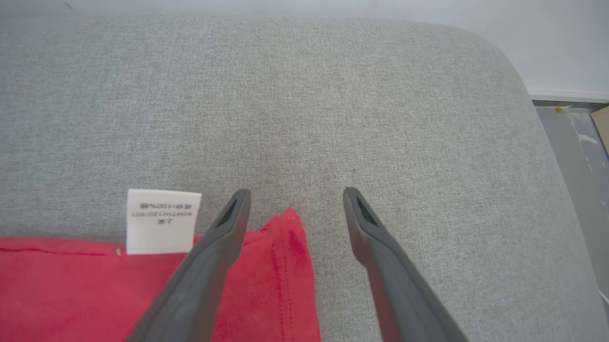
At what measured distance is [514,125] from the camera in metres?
0.20

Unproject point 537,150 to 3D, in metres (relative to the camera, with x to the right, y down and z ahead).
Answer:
(0.206, -0.033, 0.200)

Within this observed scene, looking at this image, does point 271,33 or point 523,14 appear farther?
point 523,14

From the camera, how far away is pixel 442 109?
0.617ft

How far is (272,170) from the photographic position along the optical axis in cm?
14.7

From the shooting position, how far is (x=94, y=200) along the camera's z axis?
127 millimetres

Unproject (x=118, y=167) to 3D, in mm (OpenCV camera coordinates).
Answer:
(-109, -12, 134)

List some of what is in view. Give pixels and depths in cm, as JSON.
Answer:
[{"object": "white care label", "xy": [161, 221], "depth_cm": 9.6}, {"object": "red hem", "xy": [285, 247], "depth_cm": 13.5}]

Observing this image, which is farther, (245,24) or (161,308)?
(245,24)

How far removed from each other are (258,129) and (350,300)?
12.0cm

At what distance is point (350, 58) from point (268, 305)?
0.620 ft

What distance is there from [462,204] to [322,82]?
13.5 cm

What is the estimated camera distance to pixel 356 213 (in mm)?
91

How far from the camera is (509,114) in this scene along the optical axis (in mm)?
205

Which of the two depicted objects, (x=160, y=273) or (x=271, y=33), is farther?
(x=271, y=33)

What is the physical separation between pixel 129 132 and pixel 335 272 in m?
0.15

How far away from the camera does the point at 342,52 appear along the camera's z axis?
0.19 m

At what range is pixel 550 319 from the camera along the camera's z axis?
0.513ft
